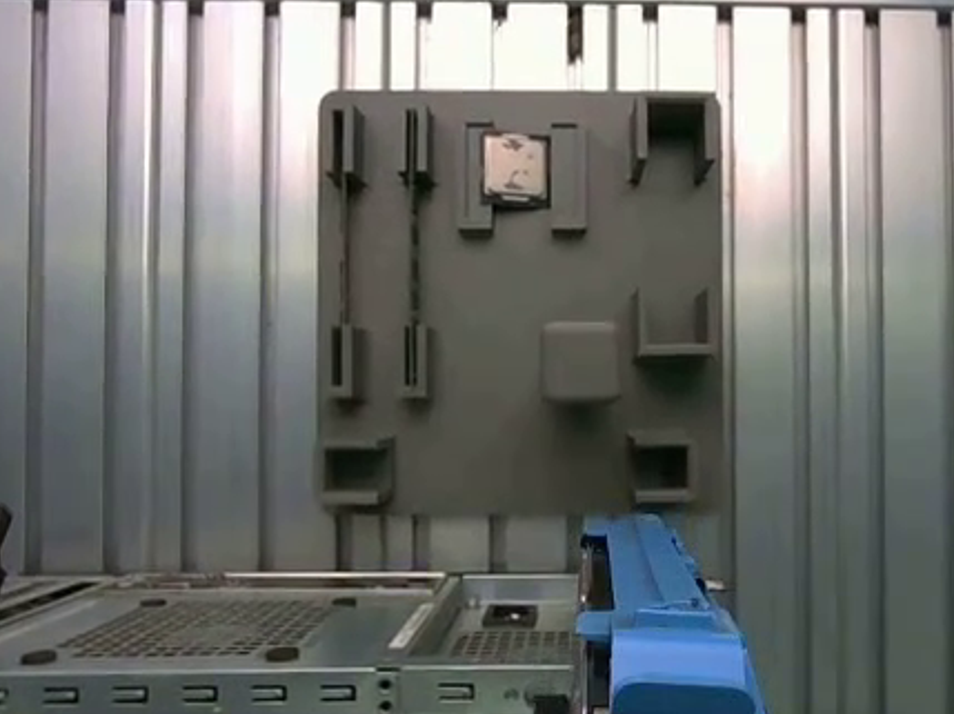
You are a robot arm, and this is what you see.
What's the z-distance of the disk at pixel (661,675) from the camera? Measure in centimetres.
11.4 cm
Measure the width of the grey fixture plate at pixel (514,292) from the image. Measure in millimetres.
203 mm
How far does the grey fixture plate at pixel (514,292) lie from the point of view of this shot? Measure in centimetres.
45.2 cm
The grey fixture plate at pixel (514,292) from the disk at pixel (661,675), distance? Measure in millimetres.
354 mm
